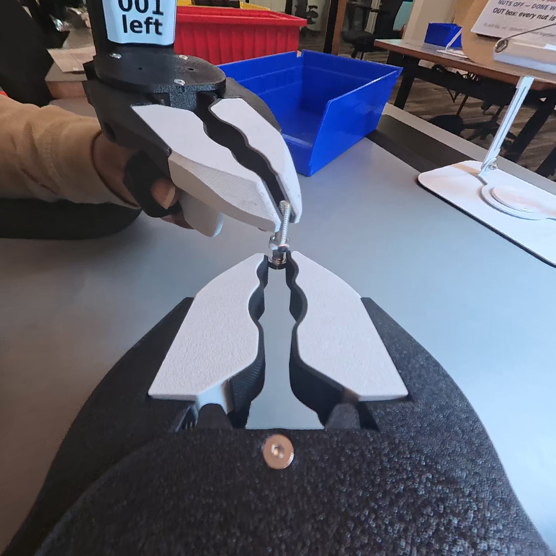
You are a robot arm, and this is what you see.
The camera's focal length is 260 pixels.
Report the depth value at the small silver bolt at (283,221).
11.7 cm
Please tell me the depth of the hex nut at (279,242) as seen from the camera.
12.3 cm
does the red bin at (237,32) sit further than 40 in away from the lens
no
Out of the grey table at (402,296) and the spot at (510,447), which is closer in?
the spot at (510,447)
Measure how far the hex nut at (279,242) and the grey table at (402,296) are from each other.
17.3 cm
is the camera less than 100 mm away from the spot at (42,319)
no
